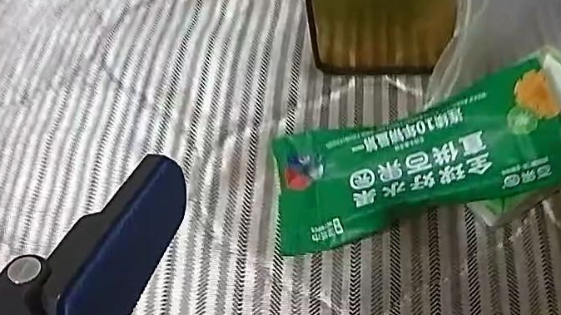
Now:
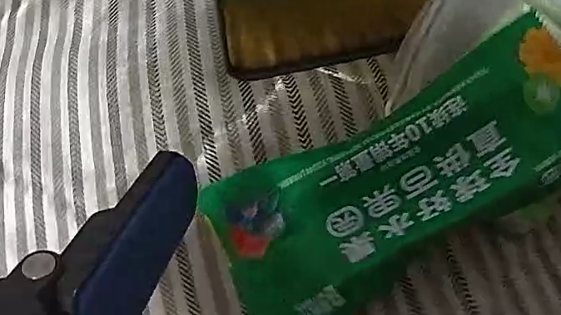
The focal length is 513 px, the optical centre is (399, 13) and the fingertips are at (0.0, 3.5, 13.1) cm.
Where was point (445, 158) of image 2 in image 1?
[440, 150]
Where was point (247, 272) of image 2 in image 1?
[289, 198]
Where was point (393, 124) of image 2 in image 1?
[410, 119]
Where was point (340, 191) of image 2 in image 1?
[364, 158]
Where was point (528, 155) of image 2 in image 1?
[499, 161]
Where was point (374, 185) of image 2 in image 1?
[388, 159]
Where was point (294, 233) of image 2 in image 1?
[327, 179]
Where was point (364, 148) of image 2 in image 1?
[385, 131]
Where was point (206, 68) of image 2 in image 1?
[304, 61]
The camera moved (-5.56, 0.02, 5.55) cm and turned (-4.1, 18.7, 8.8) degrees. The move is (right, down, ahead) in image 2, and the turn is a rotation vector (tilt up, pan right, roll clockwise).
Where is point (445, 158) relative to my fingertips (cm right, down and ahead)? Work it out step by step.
In image 1: (440, 150)
Lens distortion: small
Corrected for the turn = (440, 150) rotated by (4.1, -18.7, -8.8) degrees = (289, 119)
Disparity in x = 289 - 445 = -156 px
Pixels from centre = 289 - 399 = -110 px
Depth = (focal length · move right - pixels from centre · move ahead) / disparity = (513 · (-5.56) - (-110) · 5.55) / (-156) = (-2852.28 - (-610.5)) / (-156) = -2241.78 / (-156) = 14.4 cm
Right of the camera = (x - centre x) · depth / focal length = (445 - 399) · 14.4 / 513 = 1.3 cm
Down from the camera = (y - centre y) · depth / focal length = (158 - 13) · 14.4 / 513 = 4.1 cm
Offset = (right, down, depth) - fingertips = (1.3, 4.1, 14.4) - (0.0, 3.5, 13.1) = (1.3, 0.6, 1.3) cm
Between the fingers? maybe
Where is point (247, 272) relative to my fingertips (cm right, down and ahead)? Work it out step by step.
In image 1: (289, 198)
Lens distortion: too large to triangulate
Estimated depth ≈ 13.3 cm
Right of the camera ≈ -4.5 cm
Down from the camera ≈ 7.6 cm
Offset = (right, down, depth) - fingertips = (-4.5, 7.6, 13.3) - (0.0, 3.5, 13.1) = (-4.5, 4.1, 0.2) cm
Between the fingers? no
